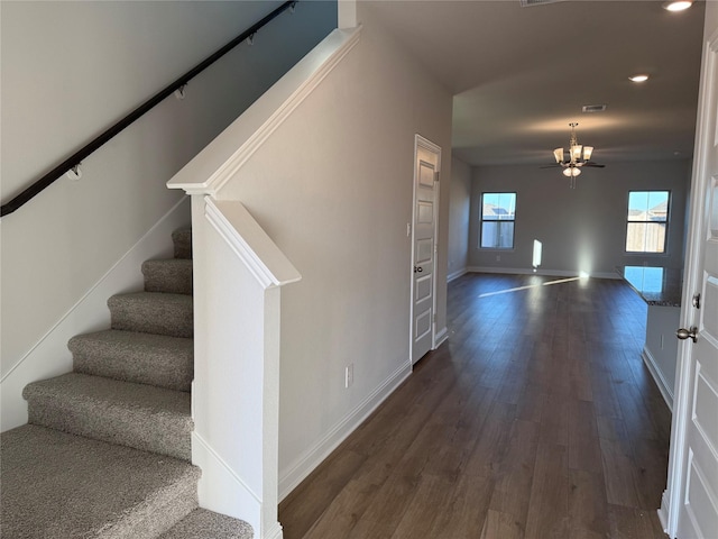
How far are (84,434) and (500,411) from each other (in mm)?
2476

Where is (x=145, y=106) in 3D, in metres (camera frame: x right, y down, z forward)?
(-1.17, -0.89, 2.57)

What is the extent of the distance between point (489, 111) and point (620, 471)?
14.3ft

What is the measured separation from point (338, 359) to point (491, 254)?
384 inches

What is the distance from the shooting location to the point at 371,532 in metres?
1.97

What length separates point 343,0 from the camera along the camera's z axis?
2.79m

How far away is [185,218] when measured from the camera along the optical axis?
3.09 metres

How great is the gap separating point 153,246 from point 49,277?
0.69 metres

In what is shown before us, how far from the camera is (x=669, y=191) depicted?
10.2 meters

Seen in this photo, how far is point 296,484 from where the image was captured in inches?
90.4

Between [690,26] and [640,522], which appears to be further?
[690,26]

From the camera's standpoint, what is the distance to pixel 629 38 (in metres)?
3.31

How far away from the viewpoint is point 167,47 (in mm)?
2865

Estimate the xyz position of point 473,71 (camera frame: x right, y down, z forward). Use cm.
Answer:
(100, -172, 409)

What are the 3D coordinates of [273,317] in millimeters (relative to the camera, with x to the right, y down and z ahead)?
(-304, 169, 1673)

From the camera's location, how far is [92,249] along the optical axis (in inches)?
95.8

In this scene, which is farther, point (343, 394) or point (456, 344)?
point (456, 344)

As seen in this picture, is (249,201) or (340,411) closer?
(249,201)

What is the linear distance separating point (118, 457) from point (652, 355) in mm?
4244

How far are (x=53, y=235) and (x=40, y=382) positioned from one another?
2.22 ft

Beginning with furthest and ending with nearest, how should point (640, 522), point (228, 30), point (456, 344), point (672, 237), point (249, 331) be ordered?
point (672, 237) > point (456, 344) > point (228, 30) > point (640, 522) > point (249, 331)

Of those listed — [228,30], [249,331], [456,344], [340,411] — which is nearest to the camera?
[249,331]

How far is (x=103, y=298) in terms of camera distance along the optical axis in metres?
2.50
